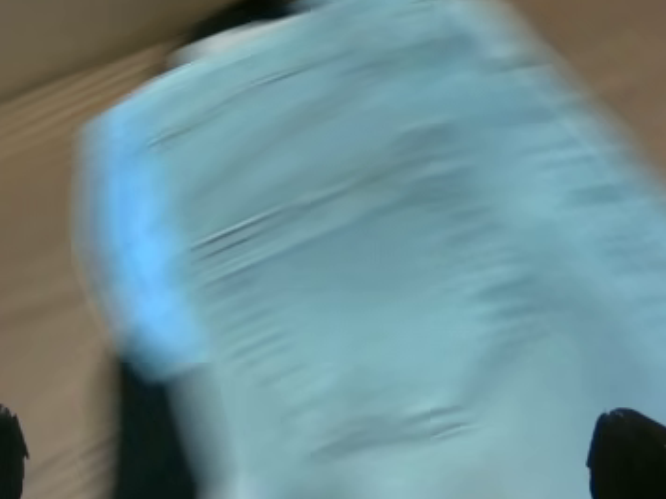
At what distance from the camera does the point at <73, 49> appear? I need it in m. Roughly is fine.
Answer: 0.42 meters
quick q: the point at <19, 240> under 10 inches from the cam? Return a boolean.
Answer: false
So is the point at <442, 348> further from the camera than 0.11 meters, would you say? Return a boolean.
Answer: true
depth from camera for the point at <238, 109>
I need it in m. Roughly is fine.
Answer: 0.30 meters
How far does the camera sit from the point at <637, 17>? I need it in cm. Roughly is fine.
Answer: 41 centimeters
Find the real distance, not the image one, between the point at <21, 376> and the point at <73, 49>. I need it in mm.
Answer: 228 millimeters
